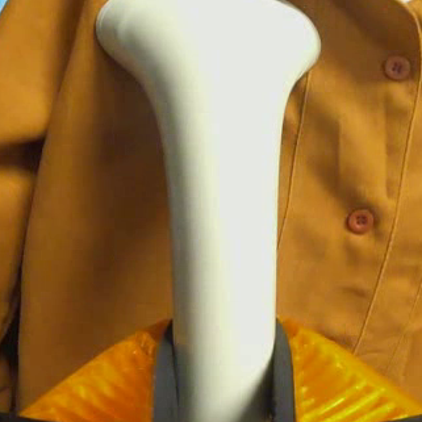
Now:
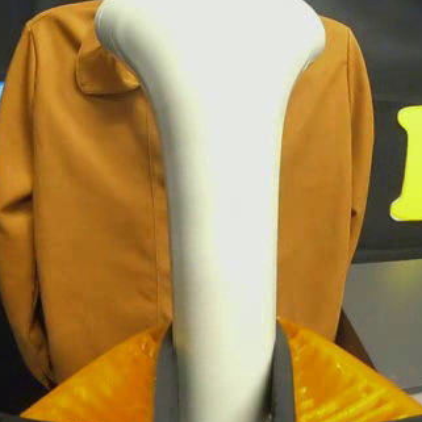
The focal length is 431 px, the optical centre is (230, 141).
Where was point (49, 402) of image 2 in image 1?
on the gripper
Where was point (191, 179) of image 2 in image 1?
moved
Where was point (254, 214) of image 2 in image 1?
moved
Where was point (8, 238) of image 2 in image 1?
out of view
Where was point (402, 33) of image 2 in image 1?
out of view
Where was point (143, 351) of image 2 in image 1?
on the gripper
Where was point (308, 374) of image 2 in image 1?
on the gripper
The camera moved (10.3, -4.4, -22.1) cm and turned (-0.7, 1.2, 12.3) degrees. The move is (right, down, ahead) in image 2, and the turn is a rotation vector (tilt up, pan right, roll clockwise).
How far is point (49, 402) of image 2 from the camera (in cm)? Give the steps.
Same point in image 1: it moves with the camera, so can't triangulate
Depth ≈ 8.0 cm
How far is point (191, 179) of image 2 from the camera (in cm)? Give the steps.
Same point in image 1: it moved, so can't triangulate
Depth ≈ 12.3 cm
